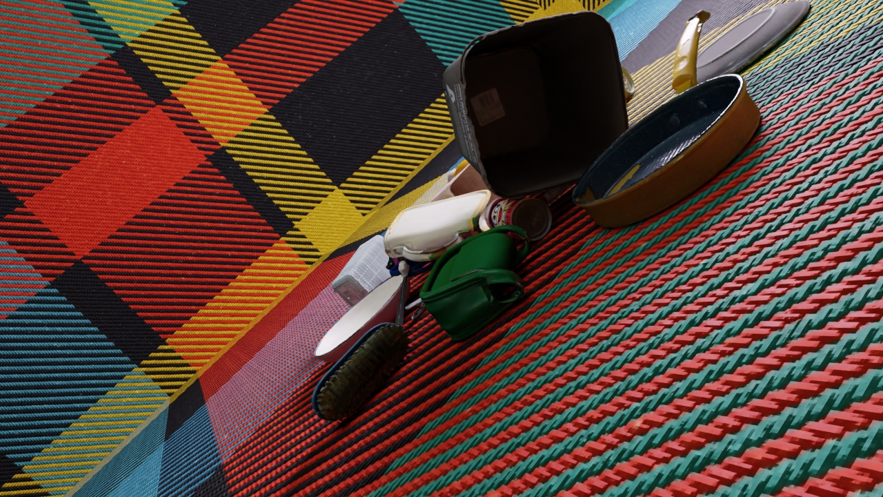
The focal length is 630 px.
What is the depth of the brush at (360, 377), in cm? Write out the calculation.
Opposite edges: (403, 329), (317, 415)
Actual span across the line of sight ~ 14.7 cm
Span in pixels = sqrt((403 - 317)**2 + (415 - 329)**2) = 122 px
Depth = focal length * actual span / span in pixels = 630 * 14.7 / 122 = 75.9 cm
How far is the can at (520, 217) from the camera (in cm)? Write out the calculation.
Opposite edges: (485, 209), (552, 223)
Actual span across the line of sight ~ 8.9 cm
Span in pixels = sqrt((552 - 485)**2 + (223 - 209)**2) = 68 px
Depth = focal length * actual span / span in pixels = 630 * 8.9 / 68 = 82.5 cm
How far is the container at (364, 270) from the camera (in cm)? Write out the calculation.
Opposite edges: (331, 286), (383, 245)
Actual span across the line of sight ~ 12.5 cm
Span in pixels = sqrt((383 - 331)**2 + (286 - 245)**2) = 66 px
Depth = focal length * actual span / span in pixels = 630 * 12.5 / 66 = 119.3 cm
